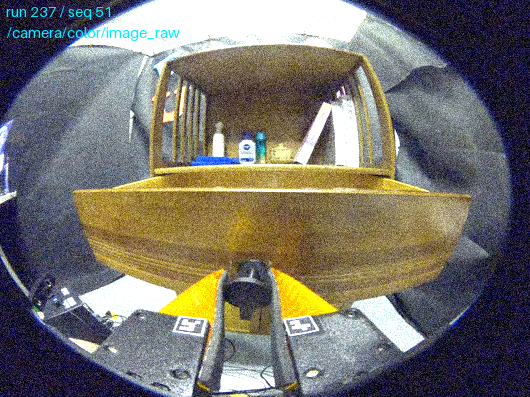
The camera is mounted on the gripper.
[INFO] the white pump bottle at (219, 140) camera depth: 62.2 cm
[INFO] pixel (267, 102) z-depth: 61.8 cm
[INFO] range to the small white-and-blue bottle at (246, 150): 60.8 cm
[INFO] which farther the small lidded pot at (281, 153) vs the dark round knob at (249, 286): the small lidded pot
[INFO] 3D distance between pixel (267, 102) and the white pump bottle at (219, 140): 26.8 cm
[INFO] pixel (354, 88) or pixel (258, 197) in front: pixel (258, 197)
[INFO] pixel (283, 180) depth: 34.4 cm
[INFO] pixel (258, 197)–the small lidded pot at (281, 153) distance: 46.8 cm
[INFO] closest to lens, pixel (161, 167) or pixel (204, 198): pixel (204, 198)
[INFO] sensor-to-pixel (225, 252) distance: 16.4 cm
